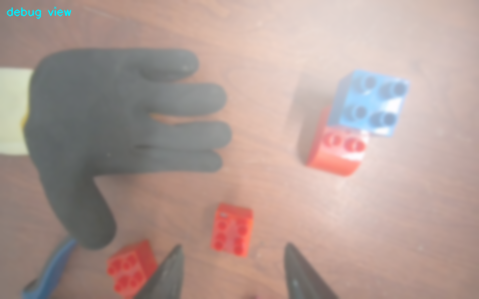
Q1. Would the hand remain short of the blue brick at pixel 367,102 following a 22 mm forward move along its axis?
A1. yes

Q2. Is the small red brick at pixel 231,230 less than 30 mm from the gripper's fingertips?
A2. no

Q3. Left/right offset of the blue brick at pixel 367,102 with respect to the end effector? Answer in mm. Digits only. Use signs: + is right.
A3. +80

